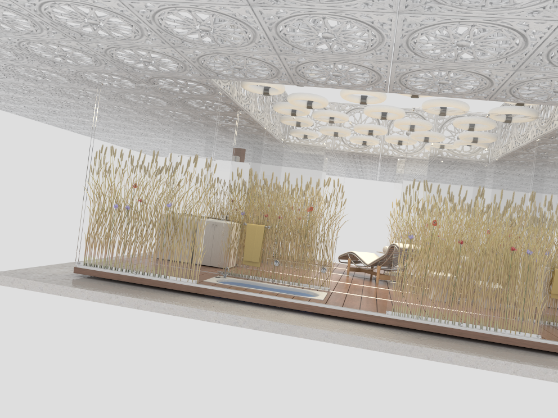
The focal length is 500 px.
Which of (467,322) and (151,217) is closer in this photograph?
(467,322)

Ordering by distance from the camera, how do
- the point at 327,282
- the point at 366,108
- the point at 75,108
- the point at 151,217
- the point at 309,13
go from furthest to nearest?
the point at 75,108 → the point at 366,108 → the point at 327,282 → the point at 151,217 → the point at 309,13

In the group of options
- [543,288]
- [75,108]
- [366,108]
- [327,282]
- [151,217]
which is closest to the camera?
[543,288]

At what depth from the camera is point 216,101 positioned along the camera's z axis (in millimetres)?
6672

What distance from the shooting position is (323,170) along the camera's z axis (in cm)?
763

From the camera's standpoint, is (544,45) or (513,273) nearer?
(544,45)

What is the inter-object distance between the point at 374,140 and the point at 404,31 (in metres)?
7.45

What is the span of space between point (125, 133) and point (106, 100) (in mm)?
560

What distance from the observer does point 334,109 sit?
500 inches

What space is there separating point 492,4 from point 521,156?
2811 millimetres

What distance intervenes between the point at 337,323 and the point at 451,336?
145cm

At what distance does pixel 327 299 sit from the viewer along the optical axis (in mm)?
6819

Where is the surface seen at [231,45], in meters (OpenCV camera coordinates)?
(-0.50, -1.73, 5.29)

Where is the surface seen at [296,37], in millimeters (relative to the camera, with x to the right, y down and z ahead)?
(226, -2264, 6607)

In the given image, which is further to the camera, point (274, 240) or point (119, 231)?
point (274, 240)

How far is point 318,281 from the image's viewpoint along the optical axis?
760 cm

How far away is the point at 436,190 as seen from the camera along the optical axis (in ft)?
20.1

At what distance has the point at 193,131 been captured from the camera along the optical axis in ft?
22.0

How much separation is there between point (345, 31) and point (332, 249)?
3.79 metres

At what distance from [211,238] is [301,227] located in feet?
5.96

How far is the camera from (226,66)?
6125 mm

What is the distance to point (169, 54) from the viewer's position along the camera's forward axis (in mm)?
5916

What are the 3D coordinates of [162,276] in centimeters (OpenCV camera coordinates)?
(-157, 91, 674)
